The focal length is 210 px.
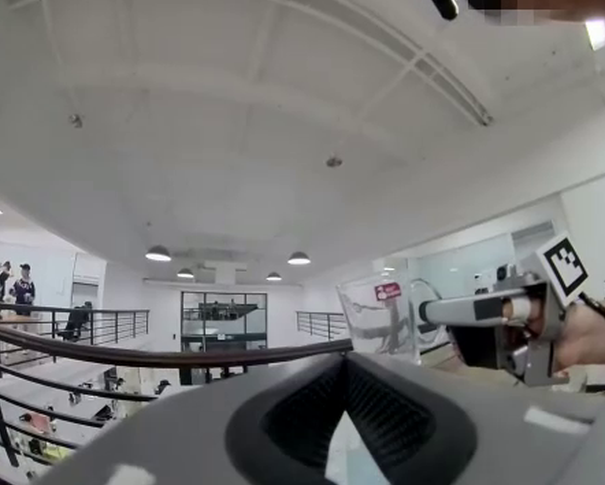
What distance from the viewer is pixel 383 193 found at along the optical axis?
11.746ft

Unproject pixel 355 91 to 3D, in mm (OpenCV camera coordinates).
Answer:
(563, -1810, 2103)

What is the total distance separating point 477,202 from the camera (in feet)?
7.013

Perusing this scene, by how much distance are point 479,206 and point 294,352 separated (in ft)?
9.240

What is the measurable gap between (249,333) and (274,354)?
6.250m

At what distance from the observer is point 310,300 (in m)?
6.225

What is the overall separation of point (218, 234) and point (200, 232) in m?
0.473

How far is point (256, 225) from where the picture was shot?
5.276m

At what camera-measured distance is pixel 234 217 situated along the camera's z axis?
4.893m

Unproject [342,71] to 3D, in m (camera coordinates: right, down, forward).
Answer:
(0.374, -1.880, 1.887)

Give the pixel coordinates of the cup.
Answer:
(375,314)

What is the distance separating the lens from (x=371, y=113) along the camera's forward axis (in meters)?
2.378

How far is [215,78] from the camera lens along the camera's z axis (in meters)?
1.958

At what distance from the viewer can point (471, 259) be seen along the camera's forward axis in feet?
11.045

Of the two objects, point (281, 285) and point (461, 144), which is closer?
point (461, 144)

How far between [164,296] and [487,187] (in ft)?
28.128

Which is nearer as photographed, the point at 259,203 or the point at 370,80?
the point at 370,80

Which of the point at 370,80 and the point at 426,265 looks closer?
the point at 370,80
